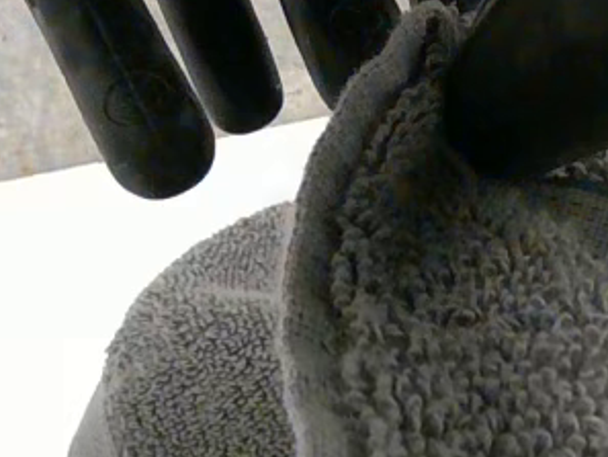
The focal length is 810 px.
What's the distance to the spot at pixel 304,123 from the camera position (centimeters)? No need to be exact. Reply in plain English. I'd estimate 62 centimetres.
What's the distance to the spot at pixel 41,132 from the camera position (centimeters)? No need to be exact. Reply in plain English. I'd estimate 60 centimetres.
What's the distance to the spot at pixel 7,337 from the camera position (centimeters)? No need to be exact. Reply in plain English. I'd estimate 37 centimetres.
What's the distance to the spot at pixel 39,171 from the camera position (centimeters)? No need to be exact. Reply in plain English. I'd estimate 61 centimetres.
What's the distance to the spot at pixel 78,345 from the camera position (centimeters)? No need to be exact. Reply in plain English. I'd estimate 35 centimetres.
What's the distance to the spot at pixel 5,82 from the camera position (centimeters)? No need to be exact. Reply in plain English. I'd estimate 58 centimetres.
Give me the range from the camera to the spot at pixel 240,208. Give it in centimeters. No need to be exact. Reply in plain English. 46 centimetres.
